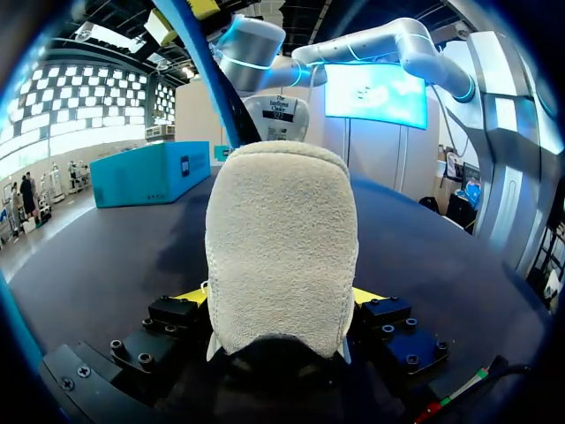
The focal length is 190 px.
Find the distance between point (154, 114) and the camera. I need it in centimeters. Roughly 408.8 centimeters from the viewpoint.
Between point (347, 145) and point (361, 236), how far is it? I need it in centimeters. Looks like 206.2 centimeters.
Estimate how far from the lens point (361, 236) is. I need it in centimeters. Maybe 25.6 centimeters.
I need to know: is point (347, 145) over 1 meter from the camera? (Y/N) Y
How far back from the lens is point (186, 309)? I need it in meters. About 0.064 meters.
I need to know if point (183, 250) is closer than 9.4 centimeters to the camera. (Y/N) N
